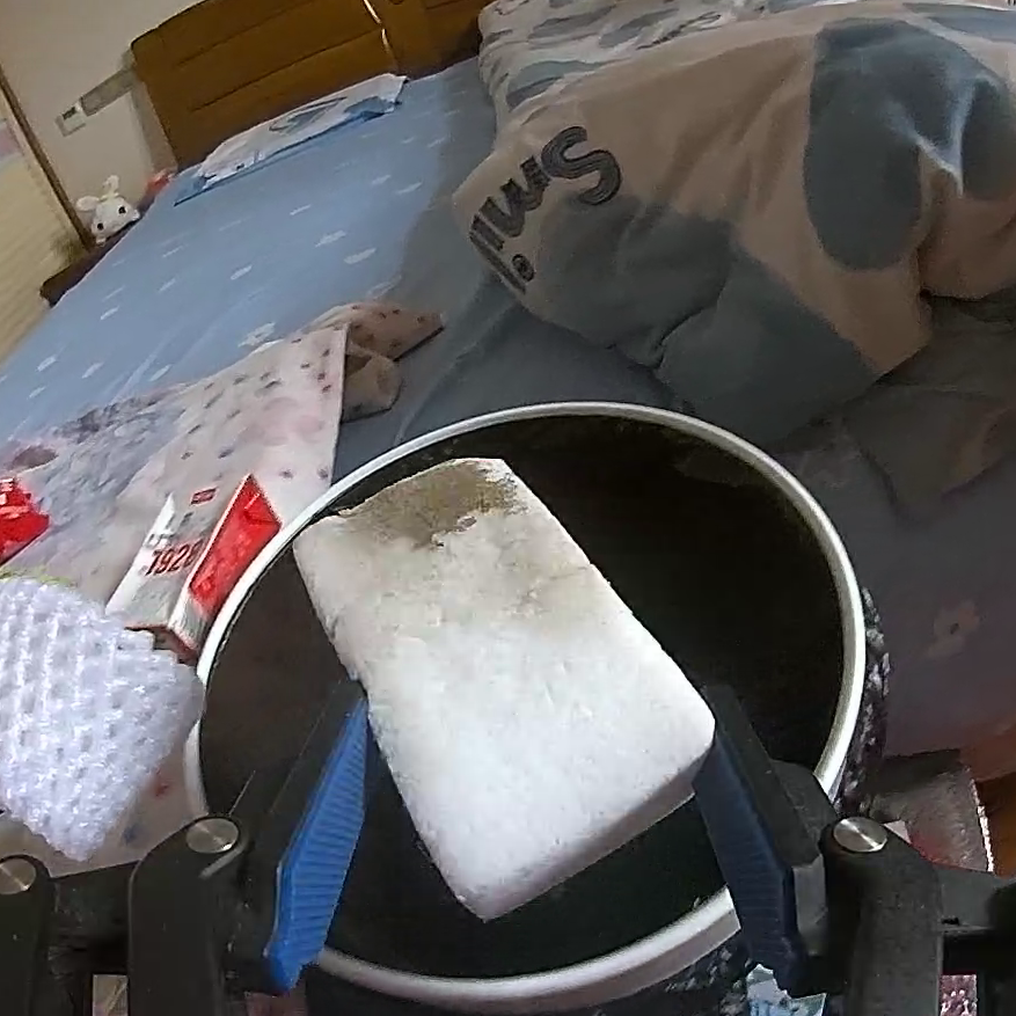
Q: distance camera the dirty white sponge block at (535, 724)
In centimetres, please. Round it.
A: Approximately 10 cm
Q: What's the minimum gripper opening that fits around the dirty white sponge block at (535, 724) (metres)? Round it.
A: Approximately 0.04 m
